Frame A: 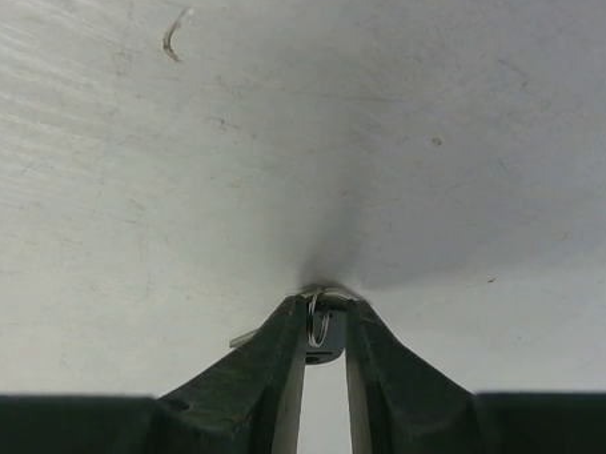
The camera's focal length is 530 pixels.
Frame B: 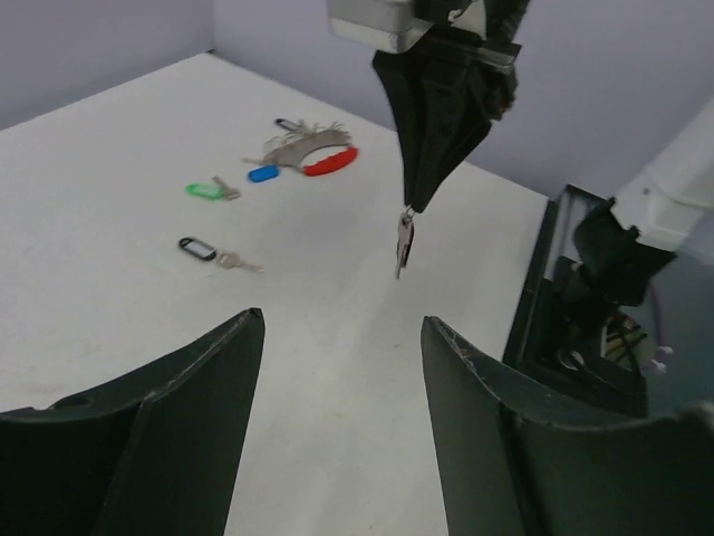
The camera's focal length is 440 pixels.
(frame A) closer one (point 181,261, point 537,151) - point 537,151
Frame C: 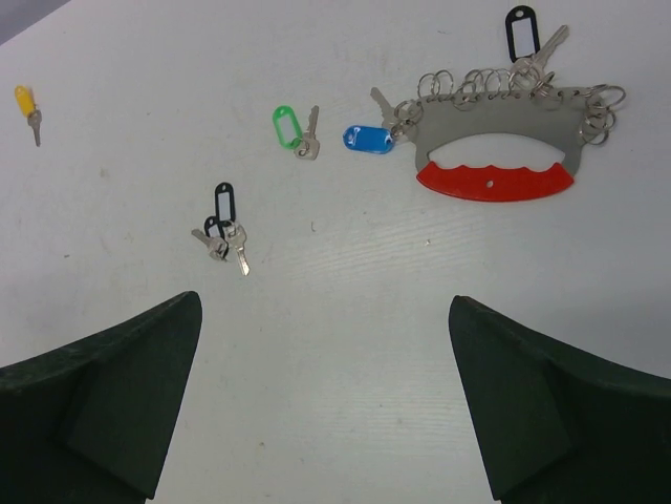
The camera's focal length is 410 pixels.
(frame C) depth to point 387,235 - 0.368 m
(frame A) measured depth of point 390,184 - 0.123 m
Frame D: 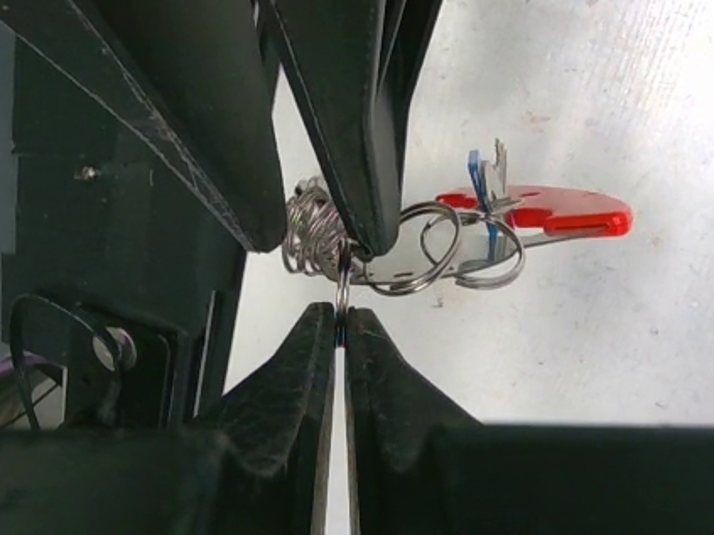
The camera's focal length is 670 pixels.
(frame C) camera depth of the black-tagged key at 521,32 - 0.325 m
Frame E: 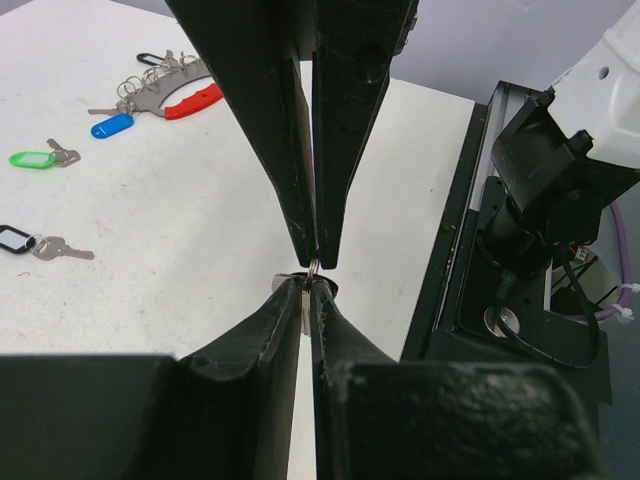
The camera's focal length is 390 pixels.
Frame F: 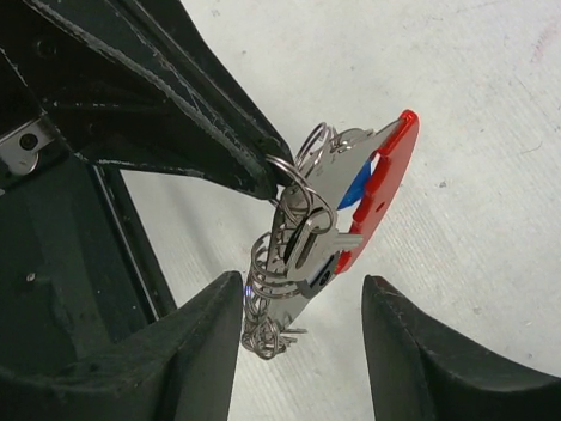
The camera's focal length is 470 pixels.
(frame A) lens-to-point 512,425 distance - 0.031 m
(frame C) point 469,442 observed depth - 0.336 m
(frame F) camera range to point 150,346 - 0.088 m
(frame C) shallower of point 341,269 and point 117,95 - point 341,269
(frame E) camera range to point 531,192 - 0.268 m
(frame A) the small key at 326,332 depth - 0.162 m
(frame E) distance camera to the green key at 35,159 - 0.410 m
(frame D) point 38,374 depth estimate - 0.435 m
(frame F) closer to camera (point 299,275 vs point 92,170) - point 299,275
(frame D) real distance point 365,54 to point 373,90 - 0.008 m
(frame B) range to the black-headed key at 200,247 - 0.499 m
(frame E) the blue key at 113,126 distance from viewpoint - 0.449 m
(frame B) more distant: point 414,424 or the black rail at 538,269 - the black rail at 538,269
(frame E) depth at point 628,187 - 0.258 m
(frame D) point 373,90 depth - 0.094 m
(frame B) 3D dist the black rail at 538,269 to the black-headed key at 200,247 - 0.436 m
